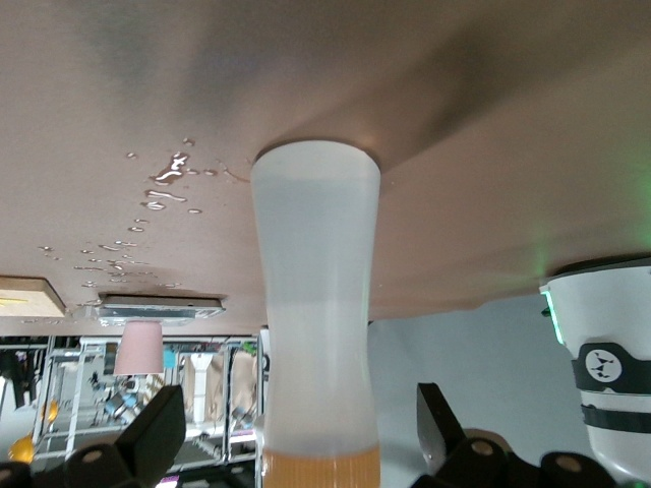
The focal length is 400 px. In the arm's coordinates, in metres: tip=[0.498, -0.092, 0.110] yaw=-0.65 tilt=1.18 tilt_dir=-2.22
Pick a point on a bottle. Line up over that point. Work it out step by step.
Bottle: at (316, 305)
Where the gripper would land: (302, 388)
Error right in the image: about 0.006 m
Error up in the image: about -0.002 m
Image right, in the arm's axes = (cos(yaw), sin(yaw)) = (cos(-0.65), sin(-0.65)) = (0.796, -0.605)
Image up, in the arm's axes = (-sin(yaw), cos(yaw)) = (0.605, 0.796)
Move = error right * image right + error up * image up = 0.006 * (0.796, -0.605) + (-0.002) * (0.605, 0.796) = (0.004, -0.005) m
New position = tip + move = (0.498, -0.092) + (0.004, -0.005) = (0.502, -0.097) m
Length of the move = sqrt(0.004^2 + (-0.005)^2) = 0.006 m
Lined up already (within 0.02 m)? 0.006 < 0.02, so yes
